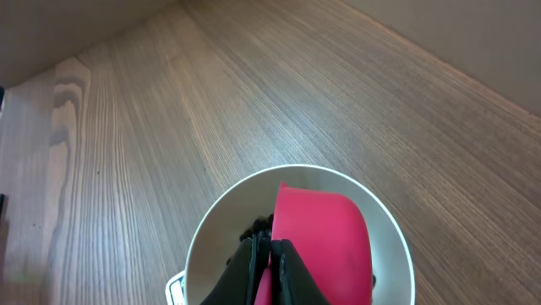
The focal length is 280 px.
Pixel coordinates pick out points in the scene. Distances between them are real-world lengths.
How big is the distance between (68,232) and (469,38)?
2.008 ft

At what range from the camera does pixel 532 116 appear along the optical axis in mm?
320

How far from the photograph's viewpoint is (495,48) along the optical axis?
1.064 ft

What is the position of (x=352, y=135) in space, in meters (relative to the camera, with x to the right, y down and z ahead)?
(0.114, -0.023, 0.368)

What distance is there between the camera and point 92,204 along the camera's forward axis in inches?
16.34

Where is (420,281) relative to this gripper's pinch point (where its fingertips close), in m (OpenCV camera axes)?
(0.146, 0.089, 0.164)

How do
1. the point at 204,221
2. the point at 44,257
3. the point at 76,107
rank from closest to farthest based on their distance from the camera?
the point at 204,221
the point at 44,257
the point at 76,107

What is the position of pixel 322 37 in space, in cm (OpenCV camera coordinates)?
(10.0, -20.8, 49.8)

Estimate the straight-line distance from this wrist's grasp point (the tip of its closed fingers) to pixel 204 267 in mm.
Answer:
160

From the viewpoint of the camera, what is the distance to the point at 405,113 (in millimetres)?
366

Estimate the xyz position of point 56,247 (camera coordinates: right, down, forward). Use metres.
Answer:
(-0.303, 0.137, 0.388)

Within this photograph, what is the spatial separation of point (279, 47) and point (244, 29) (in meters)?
0.114

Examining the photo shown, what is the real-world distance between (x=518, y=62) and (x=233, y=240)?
37.1cm

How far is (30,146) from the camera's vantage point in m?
0.543

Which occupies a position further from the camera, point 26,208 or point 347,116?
point 26,208

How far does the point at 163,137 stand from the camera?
0.457m

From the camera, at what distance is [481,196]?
0.287 m

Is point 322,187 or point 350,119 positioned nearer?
point 322,187

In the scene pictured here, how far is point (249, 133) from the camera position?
0.414m

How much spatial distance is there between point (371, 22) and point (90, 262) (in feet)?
1.898

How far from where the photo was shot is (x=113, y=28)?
71.5cm

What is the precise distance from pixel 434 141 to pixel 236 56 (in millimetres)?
374

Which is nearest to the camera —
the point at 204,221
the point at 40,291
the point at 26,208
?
the point at 204,221

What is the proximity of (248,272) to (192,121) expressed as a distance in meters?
0.416

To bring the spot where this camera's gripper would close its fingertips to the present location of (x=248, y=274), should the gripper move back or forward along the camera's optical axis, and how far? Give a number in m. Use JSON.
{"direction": "back", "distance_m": 0.025}

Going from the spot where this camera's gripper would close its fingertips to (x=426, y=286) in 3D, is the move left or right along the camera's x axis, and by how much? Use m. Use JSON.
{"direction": "right", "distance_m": 0.150}

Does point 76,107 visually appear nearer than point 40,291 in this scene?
No
